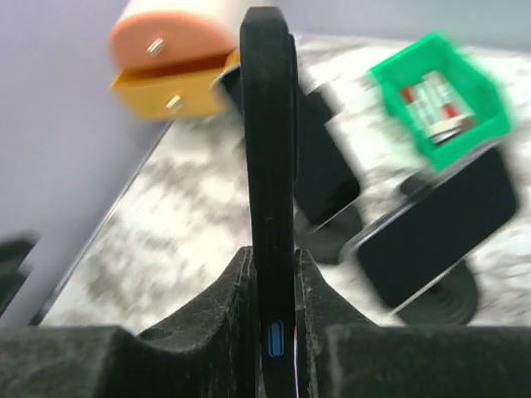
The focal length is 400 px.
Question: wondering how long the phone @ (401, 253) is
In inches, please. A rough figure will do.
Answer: Best guess, 5 inches.

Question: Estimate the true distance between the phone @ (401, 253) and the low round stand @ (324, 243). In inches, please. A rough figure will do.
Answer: ~10 inches

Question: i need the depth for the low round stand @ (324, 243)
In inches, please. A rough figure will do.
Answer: It's about 22 inches away.

